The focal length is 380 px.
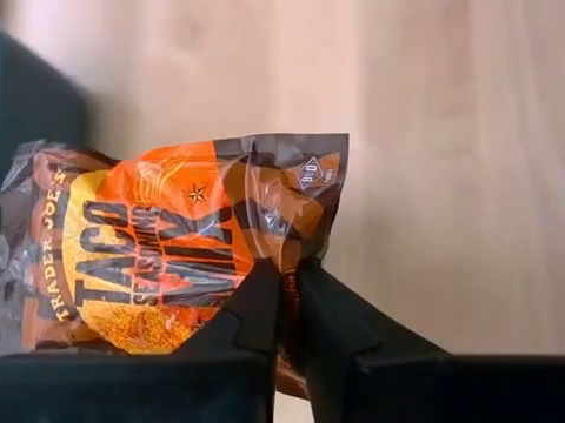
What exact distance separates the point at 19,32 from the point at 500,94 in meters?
0.34

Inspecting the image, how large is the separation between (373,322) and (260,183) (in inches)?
1.95

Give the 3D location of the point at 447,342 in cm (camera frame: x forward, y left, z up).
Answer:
(16.2, -6.8, -5.4)

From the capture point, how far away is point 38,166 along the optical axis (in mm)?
126

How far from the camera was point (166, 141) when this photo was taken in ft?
0.73

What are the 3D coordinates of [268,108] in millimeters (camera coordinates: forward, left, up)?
(203, 8, 55)

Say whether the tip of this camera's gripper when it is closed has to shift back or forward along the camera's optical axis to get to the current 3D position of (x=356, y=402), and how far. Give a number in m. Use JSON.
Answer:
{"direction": "back", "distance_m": 0.048}

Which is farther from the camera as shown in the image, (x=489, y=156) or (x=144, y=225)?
(x=489, y=156)

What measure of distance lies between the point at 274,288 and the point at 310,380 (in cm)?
2.4

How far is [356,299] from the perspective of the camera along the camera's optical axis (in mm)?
80

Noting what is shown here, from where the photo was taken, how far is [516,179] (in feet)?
0.53

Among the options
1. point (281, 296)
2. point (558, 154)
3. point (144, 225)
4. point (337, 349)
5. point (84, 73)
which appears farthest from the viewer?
point (84, 73)

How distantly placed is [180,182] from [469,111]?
12.9 cm

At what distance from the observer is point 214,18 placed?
22.2cm

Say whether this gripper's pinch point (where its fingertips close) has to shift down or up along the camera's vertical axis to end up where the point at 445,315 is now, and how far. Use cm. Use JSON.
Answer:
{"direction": "down", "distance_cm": 2.3}

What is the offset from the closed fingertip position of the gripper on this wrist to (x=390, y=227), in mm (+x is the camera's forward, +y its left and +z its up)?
(65, -47, 13)

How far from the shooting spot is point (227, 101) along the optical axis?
212mm

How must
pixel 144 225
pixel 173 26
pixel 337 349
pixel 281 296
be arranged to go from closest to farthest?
pixel 337 349
pixel 281 296
pixel 144 225
pixel 173 26

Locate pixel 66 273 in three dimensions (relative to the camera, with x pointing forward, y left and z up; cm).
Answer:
(11.4, 6.8, -2.0)

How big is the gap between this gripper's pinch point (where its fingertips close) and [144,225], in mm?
45

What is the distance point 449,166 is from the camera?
0.558ft

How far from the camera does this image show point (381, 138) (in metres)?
0.18

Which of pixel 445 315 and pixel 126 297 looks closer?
pixel 126 297

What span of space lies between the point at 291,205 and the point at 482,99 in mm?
116

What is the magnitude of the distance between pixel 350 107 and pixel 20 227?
150mm

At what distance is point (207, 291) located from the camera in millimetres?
104
